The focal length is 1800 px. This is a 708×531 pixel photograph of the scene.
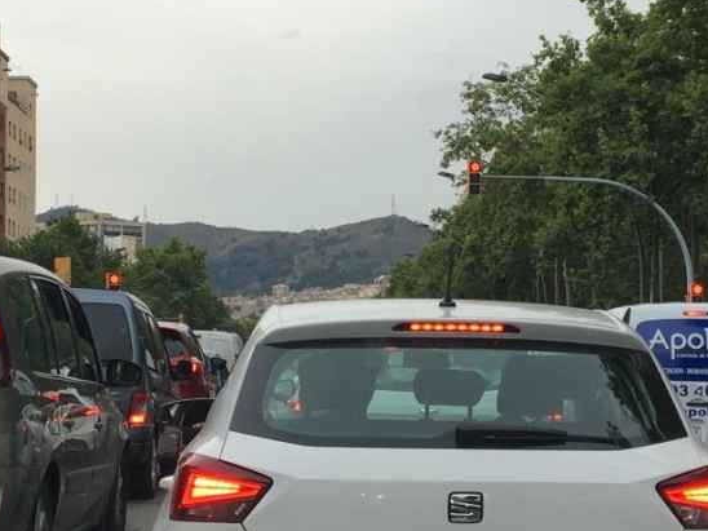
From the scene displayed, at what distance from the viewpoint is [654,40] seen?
1780 inches

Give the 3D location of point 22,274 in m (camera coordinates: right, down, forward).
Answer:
(-1.69, 0.05, 9.16)

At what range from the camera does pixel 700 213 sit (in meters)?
46.9

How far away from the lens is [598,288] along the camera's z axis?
249 feet

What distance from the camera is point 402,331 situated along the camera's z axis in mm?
5063

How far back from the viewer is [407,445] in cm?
482

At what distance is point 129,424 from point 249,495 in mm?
9175

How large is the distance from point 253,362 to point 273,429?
0.79 feet

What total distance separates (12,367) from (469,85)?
67112 millimetres

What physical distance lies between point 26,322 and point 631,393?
14.7 ft

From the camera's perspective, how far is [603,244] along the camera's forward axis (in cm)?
5996

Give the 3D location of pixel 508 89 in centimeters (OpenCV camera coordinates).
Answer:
(625, -710, 7278)

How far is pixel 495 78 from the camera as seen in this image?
58.6m

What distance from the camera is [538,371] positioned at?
197 inches

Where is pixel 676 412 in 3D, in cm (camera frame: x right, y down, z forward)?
(93, 42, 514)

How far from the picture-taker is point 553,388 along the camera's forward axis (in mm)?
4983
